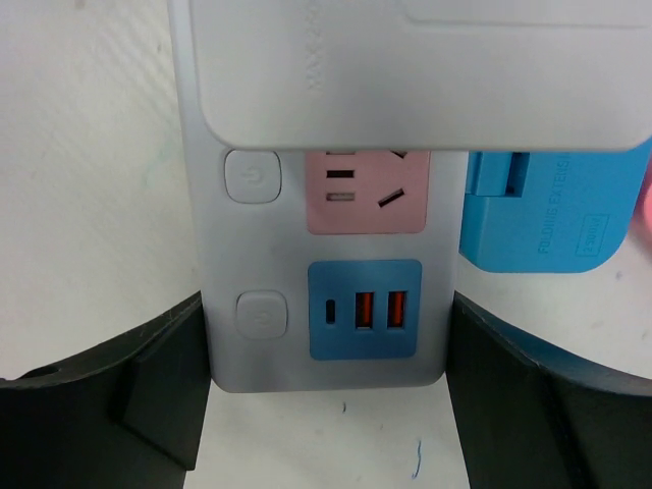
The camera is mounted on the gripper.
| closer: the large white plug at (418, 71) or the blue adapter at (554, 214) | The large white plug |
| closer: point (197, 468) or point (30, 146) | Point (30, 146) |
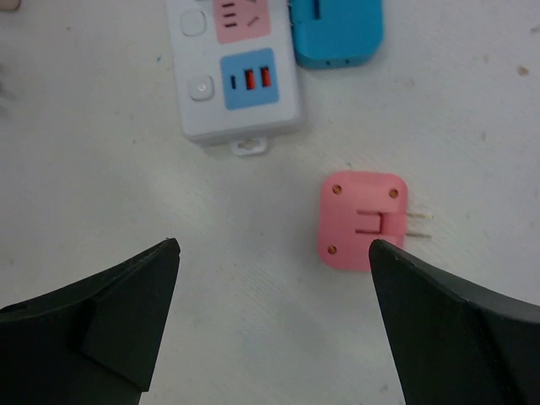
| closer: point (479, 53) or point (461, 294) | Point (461, 294) |
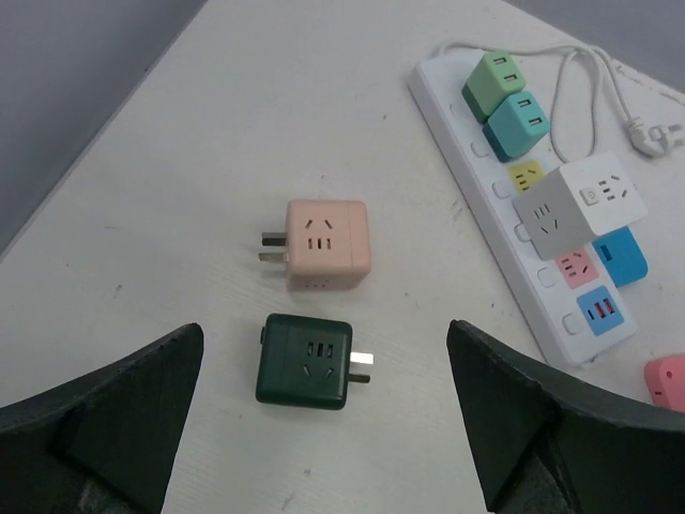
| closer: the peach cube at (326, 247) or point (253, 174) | The peach cube at (326, 247) |
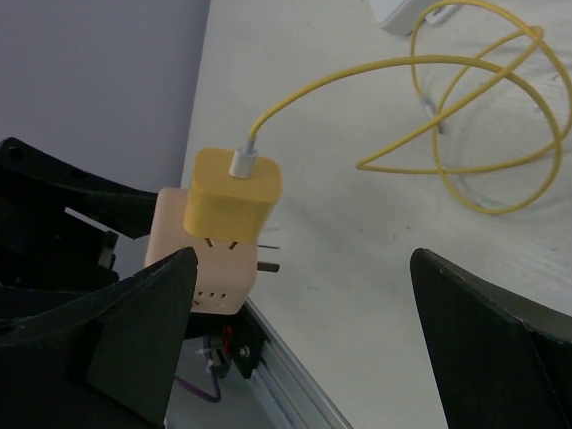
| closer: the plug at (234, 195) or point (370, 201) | The plug at (234, 195) |
